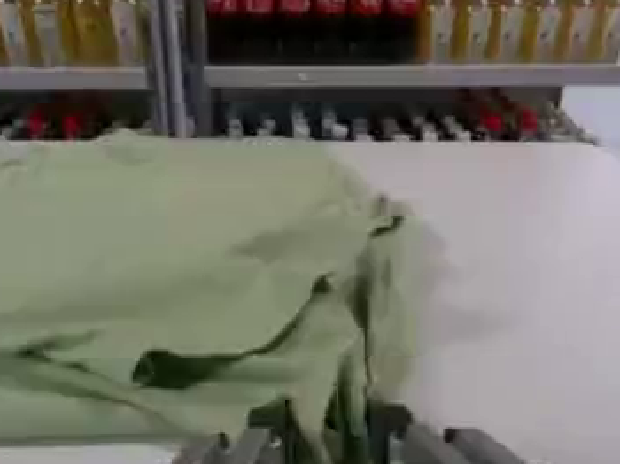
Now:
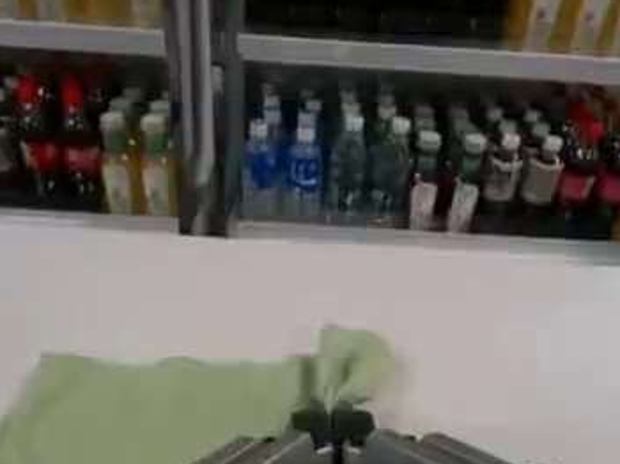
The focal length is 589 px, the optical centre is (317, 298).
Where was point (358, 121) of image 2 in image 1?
[305, 129]
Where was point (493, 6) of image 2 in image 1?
[401, 31]
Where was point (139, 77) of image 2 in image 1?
[123, 114]
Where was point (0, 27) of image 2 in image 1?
[13, 74]
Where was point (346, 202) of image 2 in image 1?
hidden
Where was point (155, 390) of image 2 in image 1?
[168, 191]
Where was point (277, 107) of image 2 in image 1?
[239, 126]
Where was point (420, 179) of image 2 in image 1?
hidden
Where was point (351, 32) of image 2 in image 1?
[293, 60]
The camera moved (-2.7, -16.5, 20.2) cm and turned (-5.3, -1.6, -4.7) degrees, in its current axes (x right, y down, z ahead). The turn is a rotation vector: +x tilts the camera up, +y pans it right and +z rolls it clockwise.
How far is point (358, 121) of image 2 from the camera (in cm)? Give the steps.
Match in image 1: (305, 129)
Lens distortion: small
Without the rotation = (305, 129) rotated by (5.3, 1.6, 4.7) degrees = (338, 69)
Shift in y = 69 − 121 = -52 px
Pixels from centre = 69 − 298 = -229 px
Depth = (focal length × move down − pixels from centre × move ahead) ÷ shift = (589 × (-16.5) − (-229) × 20.2) ÷ (-52) = (-9718.5 − (-4625.8)) ÷ (-52) = -5092.7 ÷ (-52) = 97.9 cm
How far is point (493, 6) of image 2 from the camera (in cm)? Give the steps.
Match in image 1: (401, 31)
Lens distortion: small
Without the rotation = (401, 31) rotated by (5.3, 1.6, 4.7) degrees = (447, -30)
Shift in x = 447 − 493 = -46 px
Pixels from centre = 447 − 317 = 130 px
Depth = (focal length × move right − pixels from centre × move ahead) ÷ shift = (589 × (-2.7) − 130 × 20.2) ÷ (-46) = (-1590.3 − 2626) ÷ (-46) = -4216.3 ÷ (-46) = 91.7 cm
